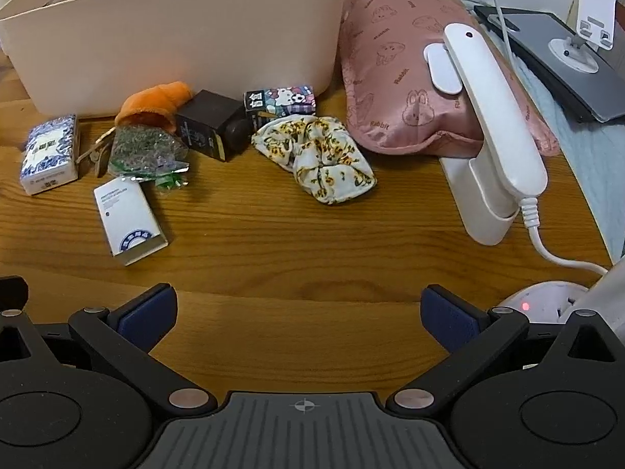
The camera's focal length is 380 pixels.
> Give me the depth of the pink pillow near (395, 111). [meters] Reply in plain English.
From where the picture was taken, the pink pillow near (395, 111) is about 0.24 meters away.
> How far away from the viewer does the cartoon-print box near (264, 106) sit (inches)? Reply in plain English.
The distance from the camera to the cartoon-print box near (264, 106) is 11 inches.
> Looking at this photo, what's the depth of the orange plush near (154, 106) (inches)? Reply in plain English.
The z-distance from the camera to the orange plush near (154, 106) is 10 inches.
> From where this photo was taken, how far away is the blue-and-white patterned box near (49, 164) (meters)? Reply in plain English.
The blue-and-white patterned box near (49, 164) sits 0.24 meters from the camera.
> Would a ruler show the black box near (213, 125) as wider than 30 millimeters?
yes
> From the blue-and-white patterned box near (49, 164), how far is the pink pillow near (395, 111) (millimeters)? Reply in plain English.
The Euclidean distance from the blue-and-white patterned box near (49, 164) to the pink pillow near (395, 111) measures 249 millimeters.
